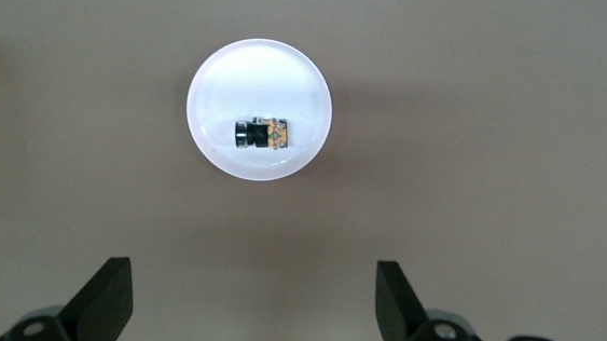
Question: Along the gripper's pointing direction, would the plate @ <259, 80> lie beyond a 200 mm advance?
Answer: yes

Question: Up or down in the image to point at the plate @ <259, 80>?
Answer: up

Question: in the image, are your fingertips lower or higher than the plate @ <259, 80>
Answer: lower

